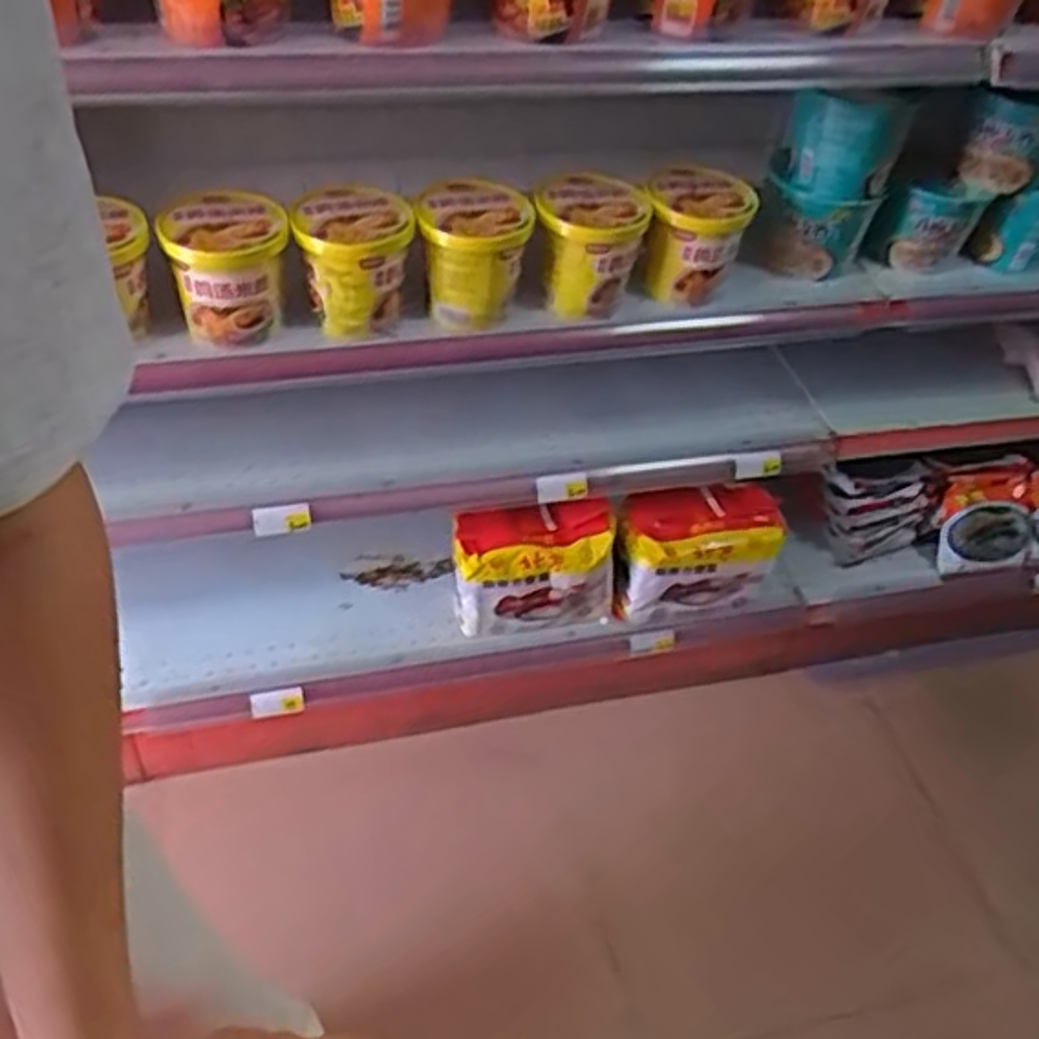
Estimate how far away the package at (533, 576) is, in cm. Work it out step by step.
Endpoints: (453, 568), (613, 568)
Real span ≈ 19.5 cm
Span in the image = 613 - 453 = 160 px
Focal length ≈ 1040 px
Distance from the camera = focal length · real span / span in the image = 1040 · 19.5 / 160 = 126.8 cm
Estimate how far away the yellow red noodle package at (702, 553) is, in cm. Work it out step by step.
Endpoints: (617, 539), (786, 539)
Real span ≈ 21.3 cm
Span in the image = 786 - 617 = 169 px
Distance from the camera = focal length · real span / span in the image = 1040 · 21.3 / 169 = 131.1 cm
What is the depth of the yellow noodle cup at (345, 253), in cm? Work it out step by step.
Endpoints: (352, 184), (352, 339)
Real span ≈ 14.9 cm
Span in the image = 339 - 184 = 155 px
Distance from the camera = focal length · real span / span in the image = 1040 · 14.9 / 155 = 100.0 cm
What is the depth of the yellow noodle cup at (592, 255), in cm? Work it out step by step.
Endpoints: (592, 172), (592, 318)
Real span ≈ 14.7 cm
Span in the image = 318 - 172 = 146 px
Distance from the camera = focal length · real span / span in the image = 1040 · 14.7 / 146 = 104.7 cm
